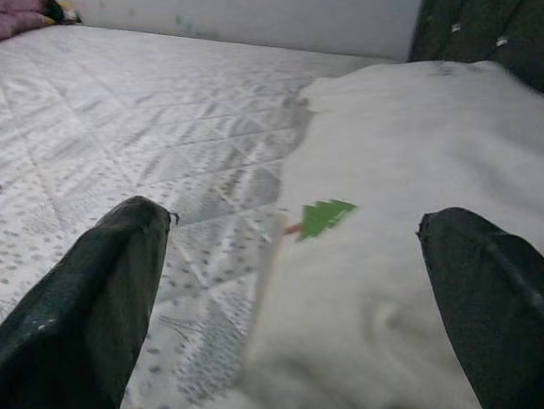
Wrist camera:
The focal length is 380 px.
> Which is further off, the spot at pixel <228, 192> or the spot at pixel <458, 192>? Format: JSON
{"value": "spot at pixel <228, 192>"}
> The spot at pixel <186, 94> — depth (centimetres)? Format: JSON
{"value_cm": 82.7}
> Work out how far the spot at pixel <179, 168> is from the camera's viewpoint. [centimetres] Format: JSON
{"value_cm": 54.8}
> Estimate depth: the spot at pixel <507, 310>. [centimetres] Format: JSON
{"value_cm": 6.9}
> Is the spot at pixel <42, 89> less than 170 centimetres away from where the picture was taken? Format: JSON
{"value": true}
